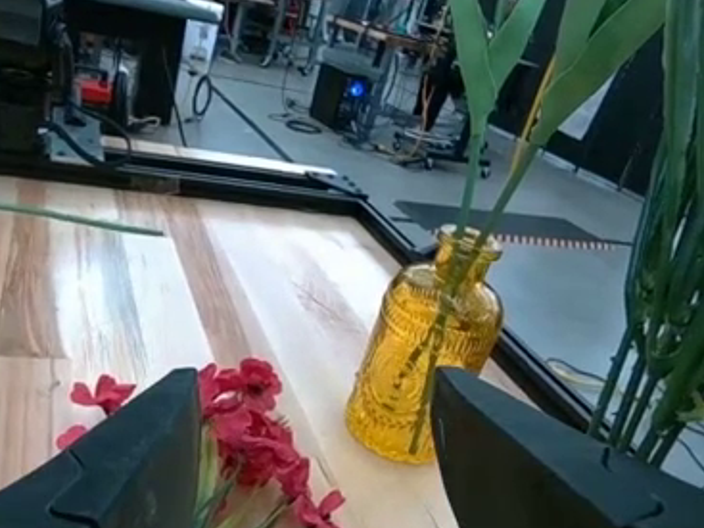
Getting the TCP in line with the pink sprig near (250, 446) takes 1.6 cm to the left and 10.4 cm down.
The image puts the pink sprig near (250, 446) at a depth of 27.6 cm.
